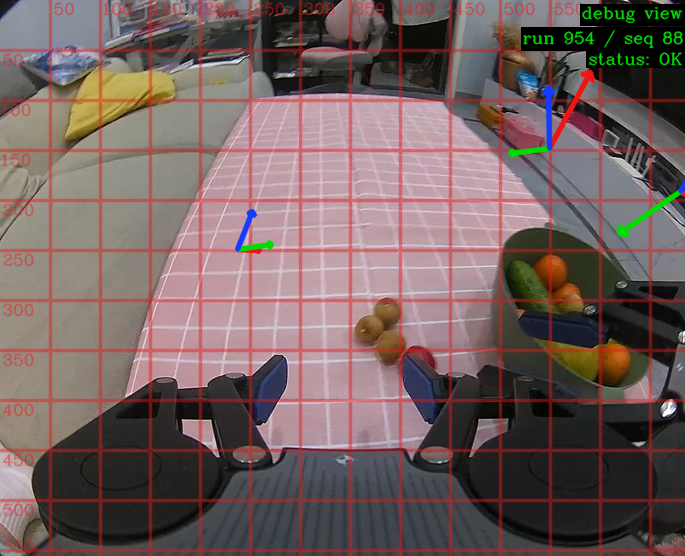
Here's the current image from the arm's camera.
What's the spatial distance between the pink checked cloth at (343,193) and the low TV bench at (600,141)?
They're about 192.3 cm apart.
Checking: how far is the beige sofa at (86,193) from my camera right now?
Roughly 47.4 cm.
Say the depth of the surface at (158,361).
I'd estimate 26.6 cm.
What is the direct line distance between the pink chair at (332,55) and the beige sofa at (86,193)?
~181.6 cm
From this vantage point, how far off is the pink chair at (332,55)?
I'd estimate 166.6 cm.
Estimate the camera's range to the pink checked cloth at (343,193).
Estimated at 46.3 cm.
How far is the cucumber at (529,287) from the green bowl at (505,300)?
Estimated: 7.8 cm.
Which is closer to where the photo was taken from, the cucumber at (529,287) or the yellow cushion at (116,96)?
I'd say the cucumber.
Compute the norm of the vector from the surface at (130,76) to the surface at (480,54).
Roughly 272.0 cm in a straight line.
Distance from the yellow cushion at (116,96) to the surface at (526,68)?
255.0 cm or so.
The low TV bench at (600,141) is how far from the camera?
It's roughly 131.4 cm from the lens.
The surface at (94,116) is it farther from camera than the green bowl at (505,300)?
yes
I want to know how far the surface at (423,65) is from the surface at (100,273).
Best guess: 381.7 cm.
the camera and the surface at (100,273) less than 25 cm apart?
no
